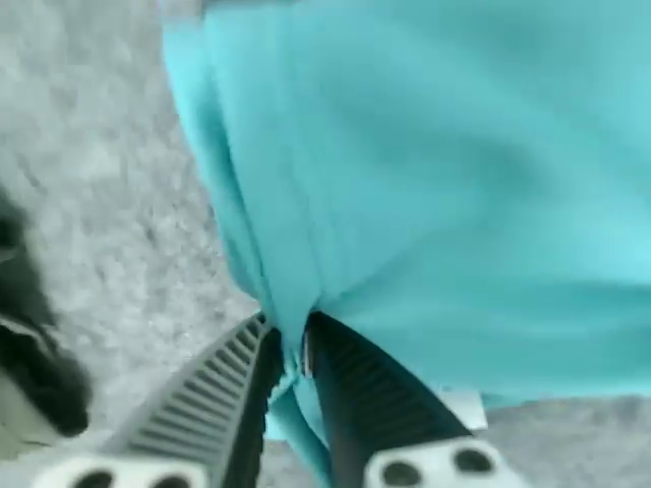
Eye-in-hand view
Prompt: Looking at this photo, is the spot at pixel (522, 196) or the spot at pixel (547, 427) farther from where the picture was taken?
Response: spot at pixel (547, 427)

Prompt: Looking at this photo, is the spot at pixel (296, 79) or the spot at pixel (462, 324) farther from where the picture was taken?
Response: spot at pixel (462, 324)

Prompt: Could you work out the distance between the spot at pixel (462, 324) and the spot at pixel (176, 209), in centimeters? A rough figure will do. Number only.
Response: 10

